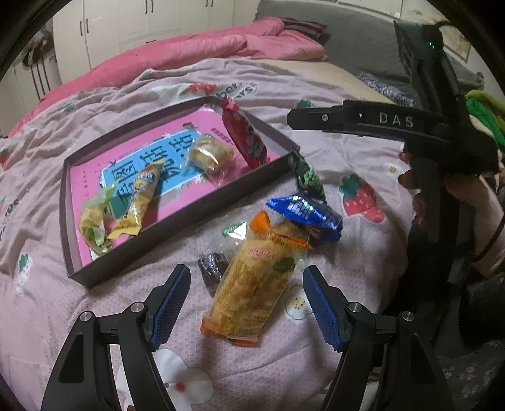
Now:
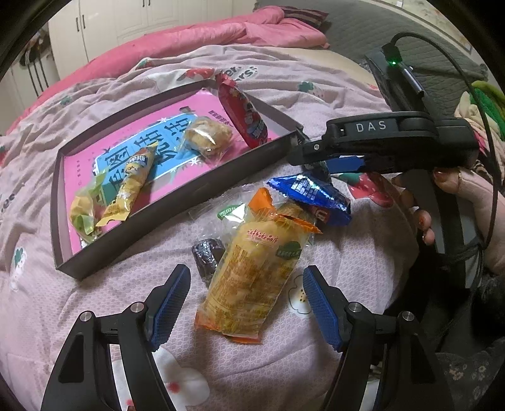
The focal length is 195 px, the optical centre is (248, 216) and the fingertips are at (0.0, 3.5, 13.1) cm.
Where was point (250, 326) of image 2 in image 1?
[250, 330]
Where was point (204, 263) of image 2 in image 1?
[209, 275]
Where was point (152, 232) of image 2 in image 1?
[160, 245]
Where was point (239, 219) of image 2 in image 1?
[241, 237]
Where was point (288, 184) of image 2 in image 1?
[285, 204]
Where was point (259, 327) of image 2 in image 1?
[258, 331]
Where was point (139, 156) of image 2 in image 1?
[147, 173]
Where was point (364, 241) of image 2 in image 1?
[353, 254]
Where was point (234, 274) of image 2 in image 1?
[237, 284]
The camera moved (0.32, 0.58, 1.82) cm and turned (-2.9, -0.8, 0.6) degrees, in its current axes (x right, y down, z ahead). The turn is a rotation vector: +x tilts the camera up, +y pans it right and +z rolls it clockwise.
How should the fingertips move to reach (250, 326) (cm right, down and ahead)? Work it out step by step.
Same point in image 1: (250, 330)
Lens distortion: too large to triangulate
Depth ≈ 11.2 cm
Right of the camera ≈ 0.1 cm
Down from the camera ≈ 7.1 cm
Offset = (right, down, depth) - fingertips = (0.1, 7.1, 11.2) - (0.0, 3.5, 13.1) = (0.1, 3.6, -1.9) cm
Between the fingers? no
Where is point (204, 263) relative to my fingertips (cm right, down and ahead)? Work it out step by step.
Same point in image 1: (209, 275)
Lens distortion: small
With the camera's turn undone = (209, 275) rotated by (2.9, 0.8, -0.6) degrees = (213, 265)
Shift in x = 213 - 204 = 9 px, too small to triangulate
Depth ≈ 13.8 cm
Right of the camera ≈ -3.3 cm
Down from the camera ≈ 3.5 cm
Offset = (right, down, depth) - fingertips = (-3.3, 3.5, 13.8) - (0.0, 3.5, 13.1) = (-3.3, 0.0, 0.7) cm
Between the fingers? maybe
